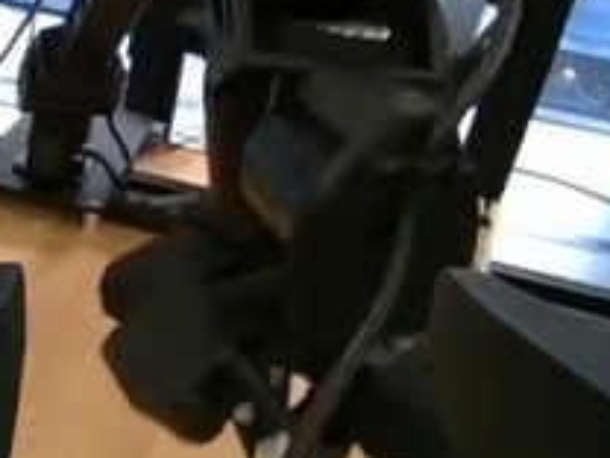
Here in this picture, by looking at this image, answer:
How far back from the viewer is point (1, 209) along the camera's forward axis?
82.5cm

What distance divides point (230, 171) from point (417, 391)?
106 millimetres

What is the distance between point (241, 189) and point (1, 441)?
252mm

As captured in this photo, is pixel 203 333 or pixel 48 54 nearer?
pixel 203 333

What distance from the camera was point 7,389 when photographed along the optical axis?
94 millimetres

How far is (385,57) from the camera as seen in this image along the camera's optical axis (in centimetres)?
33.8

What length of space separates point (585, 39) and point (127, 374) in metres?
3.65

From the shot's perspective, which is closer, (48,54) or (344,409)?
(344,409)

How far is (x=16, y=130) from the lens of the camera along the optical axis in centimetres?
91.2

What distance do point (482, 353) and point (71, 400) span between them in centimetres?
58.6

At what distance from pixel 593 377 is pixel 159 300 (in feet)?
0.98

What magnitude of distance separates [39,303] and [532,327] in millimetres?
673

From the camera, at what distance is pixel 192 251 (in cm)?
39.3

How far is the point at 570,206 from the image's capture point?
10.558 ft

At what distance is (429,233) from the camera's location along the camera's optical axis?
0.30 meters

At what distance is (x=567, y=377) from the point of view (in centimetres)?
8.4

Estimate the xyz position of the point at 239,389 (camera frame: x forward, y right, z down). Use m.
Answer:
(0.353, -0.026, 0.058)

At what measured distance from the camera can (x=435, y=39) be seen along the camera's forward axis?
346mm

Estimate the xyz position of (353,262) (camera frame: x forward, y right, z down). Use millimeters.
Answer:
(298, 13, 10)

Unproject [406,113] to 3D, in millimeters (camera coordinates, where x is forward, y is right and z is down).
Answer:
(286, 28, -34)

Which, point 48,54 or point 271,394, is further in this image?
point 48,54
